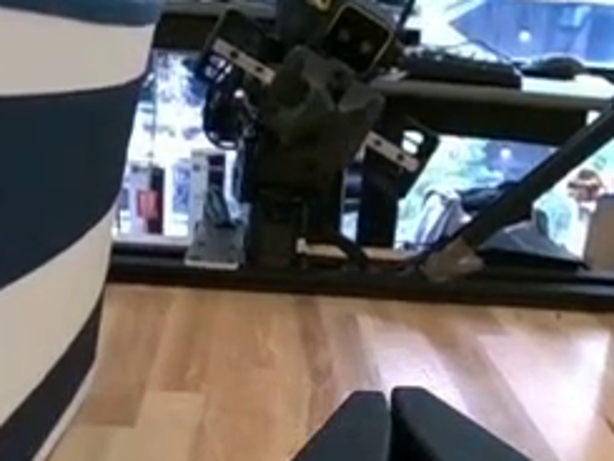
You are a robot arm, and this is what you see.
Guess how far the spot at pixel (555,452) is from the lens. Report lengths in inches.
21.1 inches

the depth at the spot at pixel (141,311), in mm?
741 millimetres

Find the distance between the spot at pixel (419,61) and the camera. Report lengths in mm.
1227 millimetres

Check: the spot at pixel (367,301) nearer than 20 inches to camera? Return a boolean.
false

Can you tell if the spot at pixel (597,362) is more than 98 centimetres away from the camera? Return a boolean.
false

